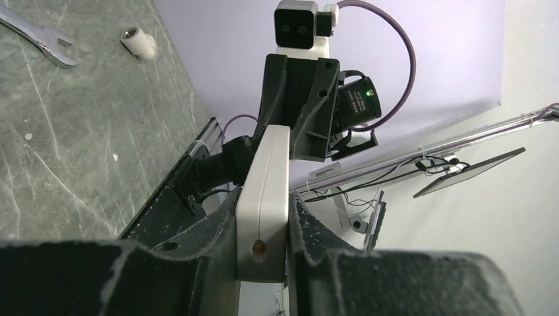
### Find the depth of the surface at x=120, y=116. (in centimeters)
39.7 cm.

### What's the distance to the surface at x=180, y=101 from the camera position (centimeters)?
62.0 cm.

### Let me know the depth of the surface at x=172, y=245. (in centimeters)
7.5 cm.

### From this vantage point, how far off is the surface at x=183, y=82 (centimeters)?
67.6 cm.

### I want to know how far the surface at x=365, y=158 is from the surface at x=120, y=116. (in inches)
28.6 in.

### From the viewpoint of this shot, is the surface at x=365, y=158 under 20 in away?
No.

